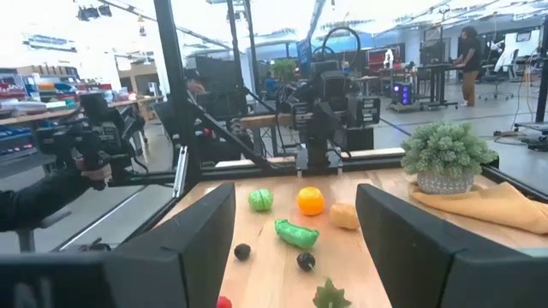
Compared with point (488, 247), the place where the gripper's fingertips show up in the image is higher.
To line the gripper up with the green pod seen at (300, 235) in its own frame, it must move 9 inches down.
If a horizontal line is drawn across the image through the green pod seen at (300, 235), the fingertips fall above it.
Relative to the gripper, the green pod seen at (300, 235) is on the right.
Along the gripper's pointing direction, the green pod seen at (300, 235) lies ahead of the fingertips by 10 inches.
